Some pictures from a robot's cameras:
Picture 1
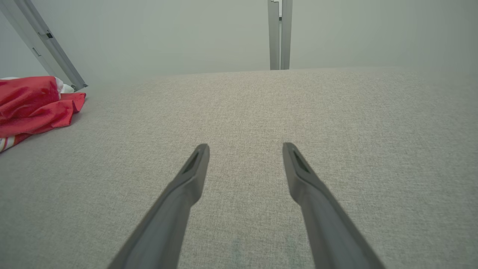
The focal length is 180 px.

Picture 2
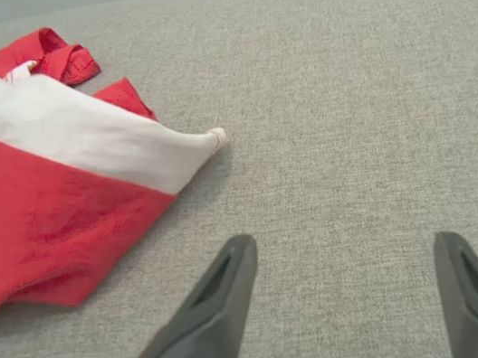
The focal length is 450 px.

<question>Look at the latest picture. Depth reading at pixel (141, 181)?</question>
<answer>Roughly 181 millimetres</answer>
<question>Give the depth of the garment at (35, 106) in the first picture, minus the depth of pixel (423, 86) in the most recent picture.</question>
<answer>135 millimetres</answer>
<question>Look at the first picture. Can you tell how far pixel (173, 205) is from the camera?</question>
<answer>Roughly 70 millimetres</answer>
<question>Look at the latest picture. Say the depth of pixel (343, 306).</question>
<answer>Roughly 147 millimetres</answer>
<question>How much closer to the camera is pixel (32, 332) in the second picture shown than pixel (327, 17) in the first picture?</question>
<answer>413 millimetres</answer>
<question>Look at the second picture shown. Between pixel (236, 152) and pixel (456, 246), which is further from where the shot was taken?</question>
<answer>Pixel (236, 152)</answer>
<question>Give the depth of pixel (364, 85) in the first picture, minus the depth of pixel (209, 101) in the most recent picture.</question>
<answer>74 millimetres</answer>
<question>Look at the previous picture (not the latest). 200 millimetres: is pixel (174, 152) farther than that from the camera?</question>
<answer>Yes</answer>
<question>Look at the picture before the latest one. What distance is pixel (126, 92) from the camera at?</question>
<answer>Roughly 434 millimetres</answer>
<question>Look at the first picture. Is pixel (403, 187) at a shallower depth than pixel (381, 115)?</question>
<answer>Yes</answer>
